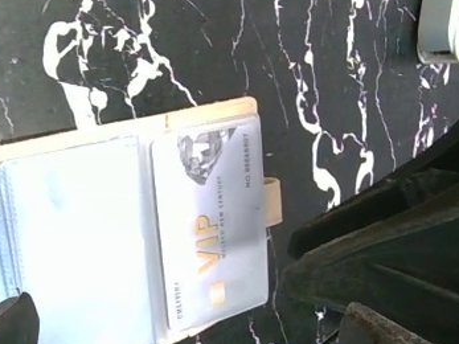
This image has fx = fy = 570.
What does the silvery-grey credit card @ (208, 168) measure lengthwise?
A. 8.9 cm
B. 4.0 cm
C. 2.6 cm
D. 5.9 cm
=> A
Between the silvery-grey credit card @ (208, 168) and the small white clip @ (453, 1), how far is it?
A. 36.0 cm
B. 22.2 cm
=> B
Which has more distance from the camera: the small white clip @ (453, 1) or the silvery-grey credit card @ (208, 168)?
A. the silvery-grey credit card
B. the small white clip
=> B
